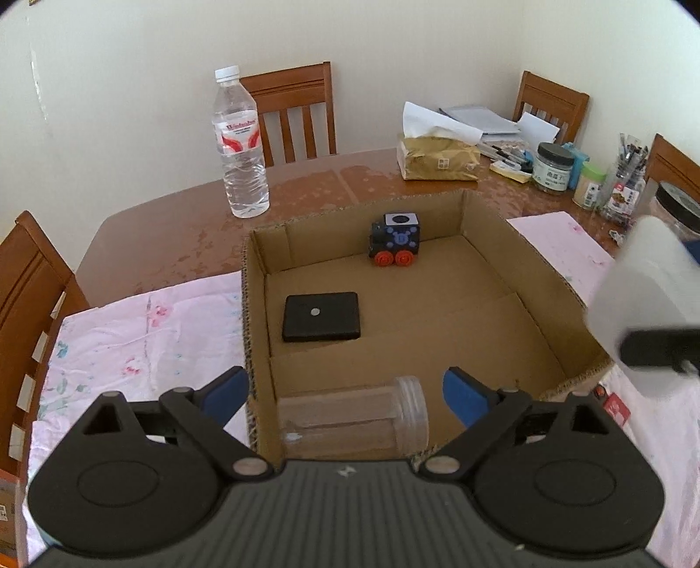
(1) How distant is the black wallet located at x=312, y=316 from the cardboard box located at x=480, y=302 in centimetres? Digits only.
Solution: 16
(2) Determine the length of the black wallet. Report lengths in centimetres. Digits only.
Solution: 7
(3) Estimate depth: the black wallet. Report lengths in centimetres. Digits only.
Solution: 28
